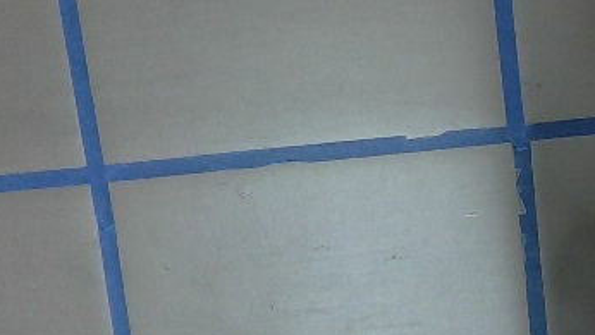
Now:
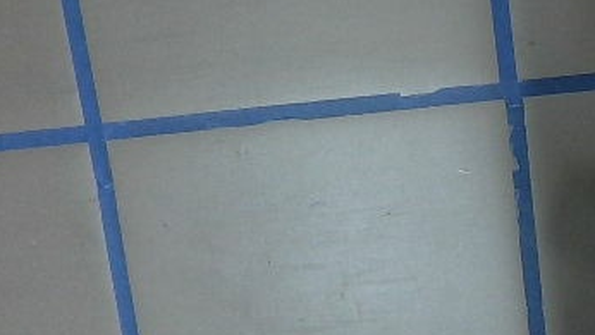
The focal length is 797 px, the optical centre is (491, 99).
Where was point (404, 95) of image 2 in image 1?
[410, 138]
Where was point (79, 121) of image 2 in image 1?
[82, 162]
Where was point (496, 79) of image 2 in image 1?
[503, 122]
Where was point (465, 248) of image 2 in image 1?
[470, 293]
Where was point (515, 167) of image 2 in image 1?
[521, 211]
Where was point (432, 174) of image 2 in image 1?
[438, 218]
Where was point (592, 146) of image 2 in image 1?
out of view
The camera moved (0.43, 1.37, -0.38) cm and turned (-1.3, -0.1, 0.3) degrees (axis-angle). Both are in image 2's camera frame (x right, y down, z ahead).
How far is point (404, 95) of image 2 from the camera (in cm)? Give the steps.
Same point in image 1: (410, 138)
Lens distortion: small
With the camera's turn undone = (410, 138) rotated by (1.3, 0.1, -0.3) degrees = (412, 120)
Parallax in y = 120 − 95 = 25 px
Pixels from centre = 120 − 99 = 21 px
Depth = (focal length × move down − pixels from centre × move ahead) ÷ parallax = (797 × 1.37 − 21 × (-0.38)) ÷ 25 = (1091.89 − (-7.98)) ÷ 25 = 1099.87 ÷ 25 = 44.0 cm
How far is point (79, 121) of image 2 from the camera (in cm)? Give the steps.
Same point in image 1: (82, 162)
Lens distortion: small
With the camera's turn undone = (82, 162) rotated by (1.3, 0.1, -0.3) degrees = (85, 146)
Parallax in y = 146 − 121 = 25 px
Pixels from centre = 146 − 99 = 47 px
Depth = (focal length × move down − pixels from centre × move ahead) ÷ parallax = (797 × 1.37 − 47 × (-0.38)) ÷ 25 = (1091.89 − (-17.86)) ÷ 25 = 1109.75 ÷ 25 = 44.4 cm
